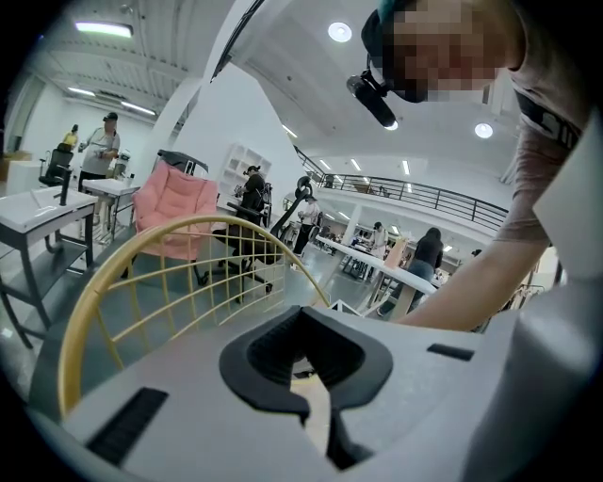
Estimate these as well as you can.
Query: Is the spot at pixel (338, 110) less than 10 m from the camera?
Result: yes
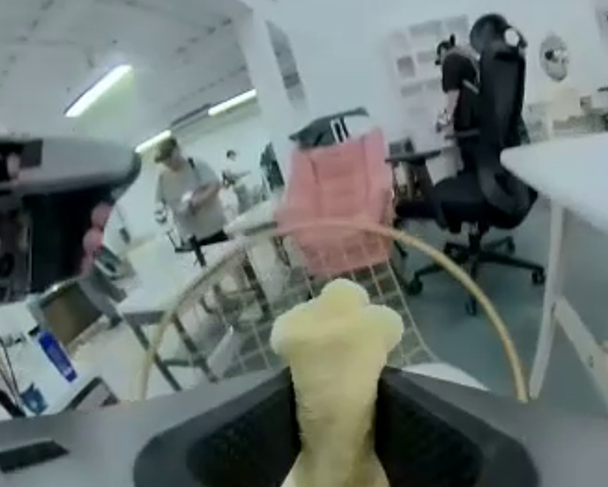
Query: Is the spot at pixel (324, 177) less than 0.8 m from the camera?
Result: no
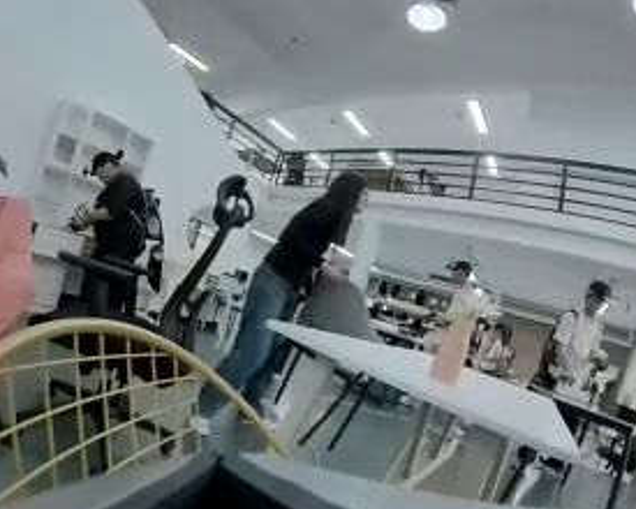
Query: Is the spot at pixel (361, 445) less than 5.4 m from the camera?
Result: yes
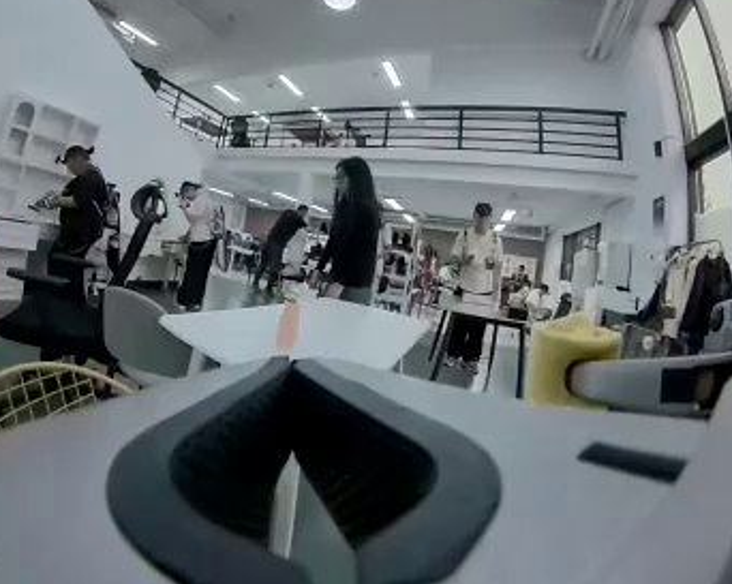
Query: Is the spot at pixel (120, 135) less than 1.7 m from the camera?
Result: no
